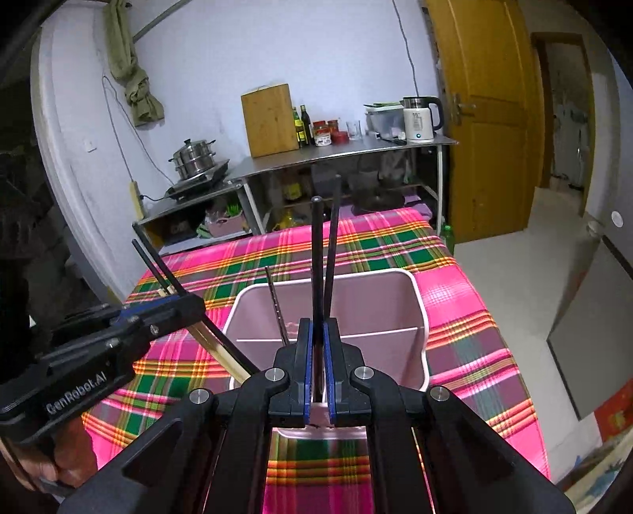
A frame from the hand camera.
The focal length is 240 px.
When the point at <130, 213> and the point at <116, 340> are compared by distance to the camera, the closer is the point at <116, 340>.
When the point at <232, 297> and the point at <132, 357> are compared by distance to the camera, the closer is the point at <132, 357>.
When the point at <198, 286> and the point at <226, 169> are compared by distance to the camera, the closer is the point at <198, 286>.
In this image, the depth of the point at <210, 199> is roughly 114.6 cm.
